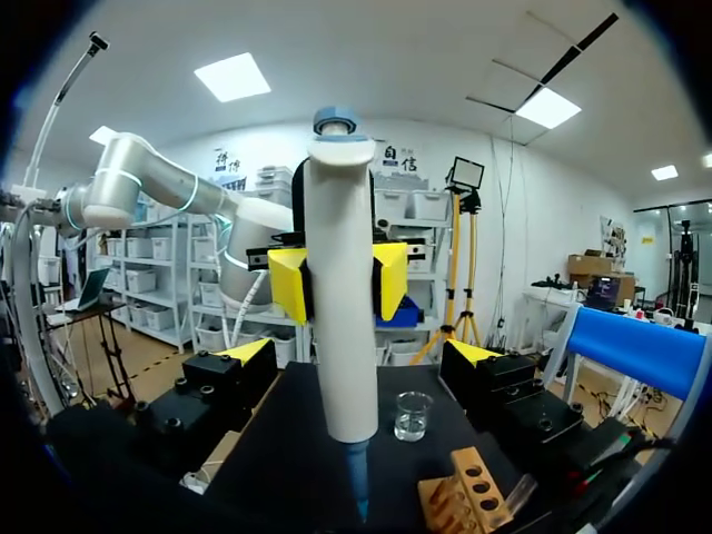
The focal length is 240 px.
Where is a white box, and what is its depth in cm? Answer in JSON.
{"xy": [426, 205], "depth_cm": 177.7}
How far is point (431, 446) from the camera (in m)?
0.306
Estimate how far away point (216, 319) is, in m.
2.085
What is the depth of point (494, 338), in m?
2.286
